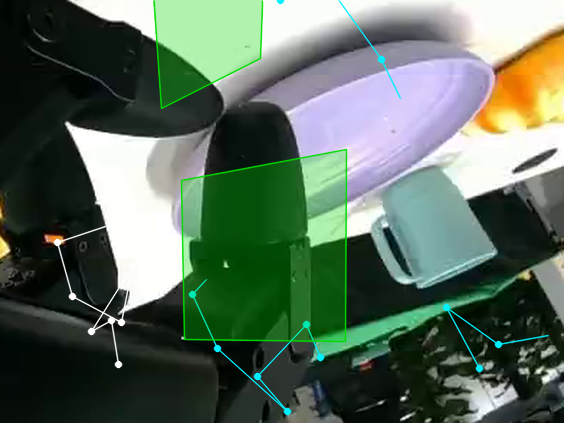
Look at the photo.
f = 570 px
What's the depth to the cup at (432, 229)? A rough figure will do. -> 0.52m.
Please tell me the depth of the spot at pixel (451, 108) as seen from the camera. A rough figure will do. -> 0.36m.
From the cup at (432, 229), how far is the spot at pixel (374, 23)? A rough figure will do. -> 0.28m.
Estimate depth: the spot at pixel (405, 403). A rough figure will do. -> 4.00m.
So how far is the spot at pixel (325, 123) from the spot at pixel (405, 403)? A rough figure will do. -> 4.00m.
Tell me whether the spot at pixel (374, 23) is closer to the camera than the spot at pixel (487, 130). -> Yes.
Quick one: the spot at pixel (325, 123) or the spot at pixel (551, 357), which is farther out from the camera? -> The spot at pixel (551, 357).
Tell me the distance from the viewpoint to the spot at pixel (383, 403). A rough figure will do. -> 3.99m.
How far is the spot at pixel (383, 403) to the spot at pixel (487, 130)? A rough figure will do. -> 3.90m.
